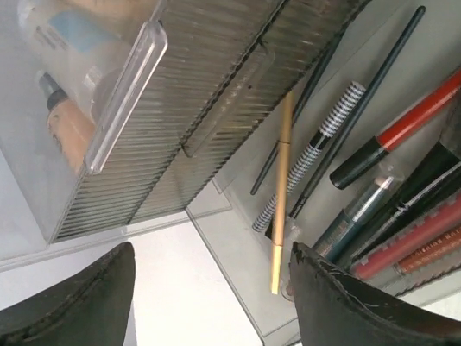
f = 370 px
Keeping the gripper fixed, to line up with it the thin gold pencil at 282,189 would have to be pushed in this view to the left.
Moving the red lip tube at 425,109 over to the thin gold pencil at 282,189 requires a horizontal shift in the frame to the left.
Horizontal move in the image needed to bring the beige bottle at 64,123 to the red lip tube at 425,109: right.
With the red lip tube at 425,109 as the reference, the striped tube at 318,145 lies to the left in the picture.
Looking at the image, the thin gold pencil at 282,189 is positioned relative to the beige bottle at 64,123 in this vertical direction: down.
